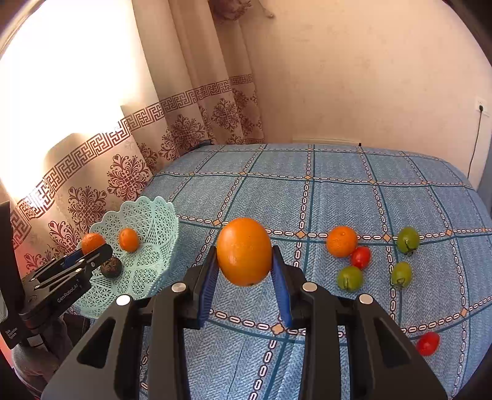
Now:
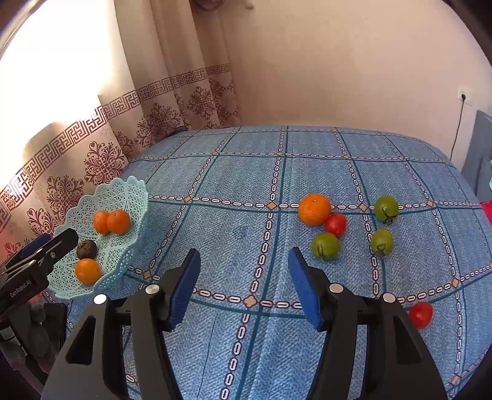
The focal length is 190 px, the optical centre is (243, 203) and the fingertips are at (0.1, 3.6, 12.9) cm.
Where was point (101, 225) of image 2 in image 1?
[127, 242]
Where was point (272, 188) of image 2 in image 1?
[301, 216]
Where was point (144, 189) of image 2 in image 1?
[172, 211]
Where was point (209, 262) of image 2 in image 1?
[239, 289]
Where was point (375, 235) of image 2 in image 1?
[396, 268]
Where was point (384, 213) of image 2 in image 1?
[406, 246]
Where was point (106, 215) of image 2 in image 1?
[132, 233]
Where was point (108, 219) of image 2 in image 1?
[134, 237]
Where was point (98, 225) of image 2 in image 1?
[123, 242]
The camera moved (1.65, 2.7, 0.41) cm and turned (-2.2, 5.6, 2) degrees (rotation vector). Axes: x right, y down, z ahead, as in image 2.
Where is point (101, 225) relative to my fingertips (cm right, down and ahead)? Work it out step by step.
In image 1: (127, 242)
Lens distortion: too large to triangulate
Estimated depth ~ 23.5 cm
Right of the camera ~ -22.3 cm
Down from the camera ~ 3.5 cm
From the fingertips = (right, down, depth) - fingertips = (-22.3, 3.5, 23.5) - (0.1, 3.6, 12.9) = (-22.4, -0.1, 10.6) cm
Between the fingers? no
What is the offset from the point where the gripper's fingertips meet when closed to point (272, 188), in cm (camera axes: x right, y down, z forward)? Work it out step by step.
In image 1: (301, 216)
Lens distortion: small
Corrected for the turn = (301, 216) rotated by (2.2, -5.6, -2) degrees = (281, 207)
Disparity in y = 207 - 188 = 19 px
Pixels from centre = 207 - 203 = 4 px
Depth = (focal length * move down - pixels from centre * move ahead) / disparity = (190 * 2.7 - 4 * 0.41) / 19 = (513 - 1.64) / 19 = 511.36 / 19 = 26.9 cm
Right of the camera = (x - centre x) * depth / focal length = (272 - 243) * 26.9 / 190 = 4.1 cm
Down from the camera = (y - centre y) * depth / focal length = (188 - 203) * 26.9 / 190 = -2.1 cm
From the fingertips = (right, down, depth) - fingertips = (4.1, -2.1, 26.9) - (0.1, 3.6, 12.9) = (4.0, -5.7, 14.0) cm
Between the fingers? no
